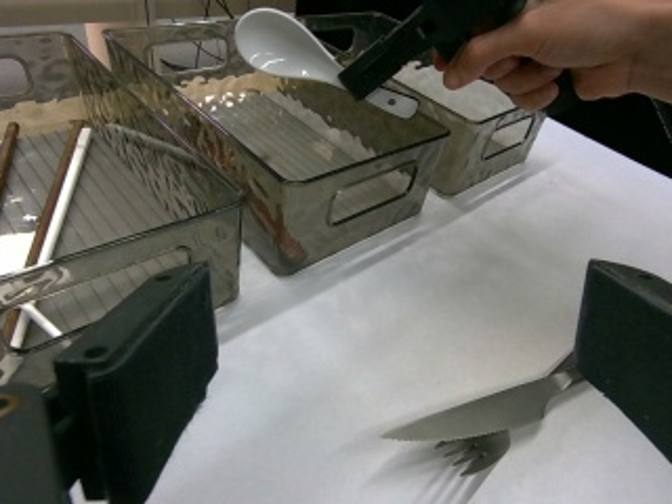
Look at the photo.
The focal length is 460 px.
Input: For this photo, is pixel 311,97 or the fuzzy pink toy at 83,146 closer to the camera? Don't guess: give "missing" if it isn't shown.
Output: missing
Input: How far from the camera would you say pixel 232,267 is? (in cm) Round it.
Output: It's roughly 26 centimeters from the lens.
